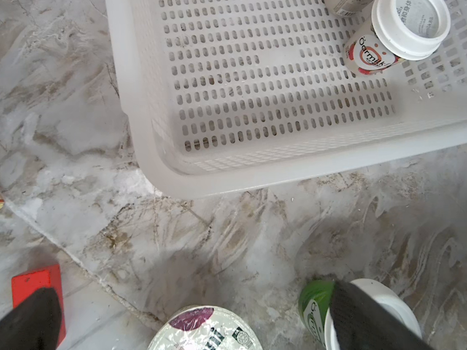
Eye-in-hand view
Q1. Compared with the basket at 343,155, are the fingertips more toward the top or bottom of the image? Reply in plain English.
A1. The fingertips are nearer the bottom of the image than the basket at 343,155.

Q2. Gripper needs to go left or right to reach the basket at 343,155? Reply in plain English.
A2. Confirmed: right.

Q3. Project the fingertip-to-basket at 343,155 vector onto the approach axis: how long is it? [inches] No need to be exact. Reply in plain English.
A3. Something like 4 inches.

